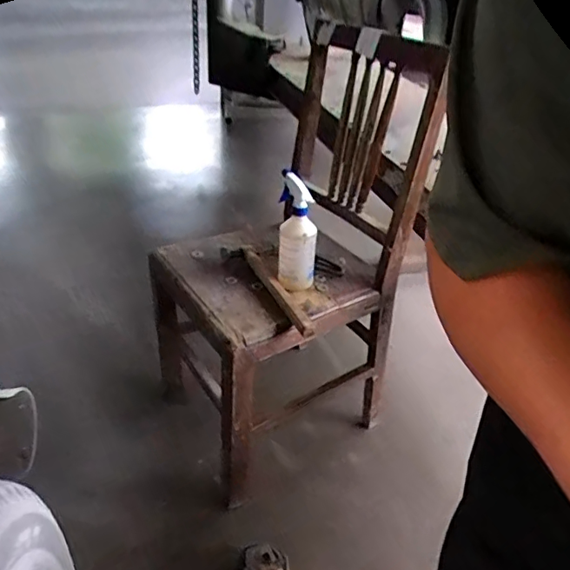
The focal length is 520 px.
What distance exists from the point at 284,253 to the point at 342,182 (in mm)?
243

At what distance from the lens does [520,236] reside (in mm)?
320

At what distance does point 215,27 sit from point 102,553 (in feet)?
6.771

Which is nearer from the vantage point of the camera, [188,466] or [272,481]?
[272,481]

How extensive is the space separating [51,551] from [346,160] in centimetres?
84.2

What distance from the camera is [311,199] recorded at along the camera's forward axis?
0.938 metres

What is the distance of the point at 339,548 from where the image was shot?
110.9cm

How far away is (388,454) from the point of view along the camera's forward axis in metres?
1.288

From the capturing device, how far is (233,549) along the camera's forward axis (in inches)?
40.28

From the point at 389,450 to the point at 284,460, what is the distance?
11.43 inches

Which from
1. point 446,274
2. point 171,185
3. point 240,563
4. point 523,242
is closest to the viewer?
point 523,242

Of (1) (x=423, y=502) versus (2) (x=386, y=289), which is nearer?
(2) (x=386, y=289)

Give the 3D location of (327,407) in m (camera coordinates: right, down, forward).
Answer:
(0.106, 0.308, 1.301)

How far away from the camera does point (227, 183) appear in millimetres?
2582

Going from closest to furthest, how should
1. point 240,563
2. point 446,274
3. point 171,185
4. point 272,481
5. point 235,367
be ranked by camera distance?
point 446,274 → point 235,367 → point 240,563 → point 272,481 → point 171,185

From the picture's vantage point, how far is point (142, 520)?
3.910 feet

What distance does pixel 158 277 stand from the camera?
1121mm

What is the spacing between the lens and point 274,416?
104.6 cm

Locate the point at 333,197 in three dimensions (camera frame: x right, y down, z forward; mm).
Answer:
(107, -193, 1143)

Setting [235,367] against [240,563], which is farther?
[240,563]

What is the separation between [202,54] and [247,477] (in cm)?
178.0

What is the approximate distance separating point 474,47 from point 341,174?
2.652 ft

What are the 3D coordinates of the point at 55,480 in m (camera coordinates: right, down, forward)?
(-0.497, 0.422, 1.116)
